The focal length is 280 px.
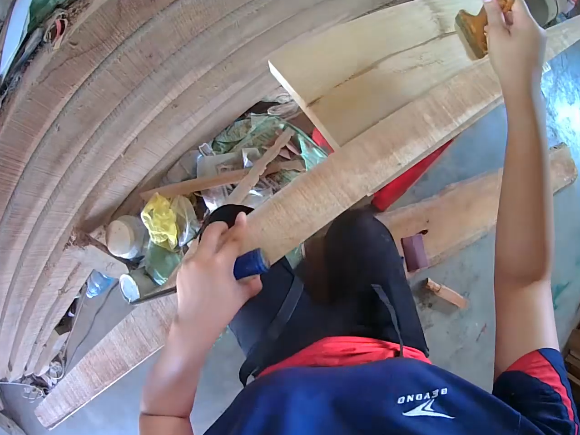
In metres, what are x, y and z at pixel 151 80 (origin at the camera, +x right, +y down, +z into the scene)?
(-0.320, -0.312, 0.524)

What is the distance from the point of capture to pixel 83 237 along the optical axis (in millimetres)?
616

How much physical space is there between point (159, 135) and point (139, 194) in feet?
0.756

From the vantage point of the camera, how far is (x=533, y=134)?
190 millimetres

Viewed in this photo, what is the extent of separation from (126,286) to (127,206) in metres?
0.249

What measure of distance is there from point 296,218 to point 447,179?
697 millimetres

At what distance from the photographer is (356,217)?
2.207 feet

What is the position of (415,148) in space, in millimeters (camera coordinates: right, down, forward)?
(170, -98, 348)

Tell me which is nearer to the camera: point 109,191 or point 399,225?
point 109,191

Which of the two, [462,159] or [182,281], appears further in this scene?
[462,159]

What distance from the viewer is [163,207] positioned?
72.5 cm

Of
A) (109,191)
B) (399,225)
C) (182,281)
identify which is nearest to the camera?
(182,281)

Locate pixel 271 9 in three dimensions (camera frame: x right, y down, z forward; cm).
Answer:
(-6.2, -51.8, 55.2)

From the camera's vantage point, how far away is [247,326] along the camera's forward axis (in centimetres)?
53.0

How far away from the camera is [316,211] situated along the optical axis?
351 millimetres

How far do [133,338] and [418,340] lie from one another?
523mm

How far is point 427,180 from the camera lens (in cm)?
81.9

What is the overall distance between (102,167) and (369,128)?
65.4 centimetres

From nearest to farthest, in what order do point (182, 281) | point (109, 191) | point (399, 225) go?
point (182, 281), point (109, 191), point (399, 225)

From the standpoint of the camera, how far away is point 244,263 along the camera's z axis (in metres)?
0.311

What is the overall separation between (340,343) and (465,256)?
0.634m

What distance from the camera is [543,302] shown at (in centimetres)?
19.9

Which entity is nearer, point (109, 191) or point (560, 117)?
point (109, 191)
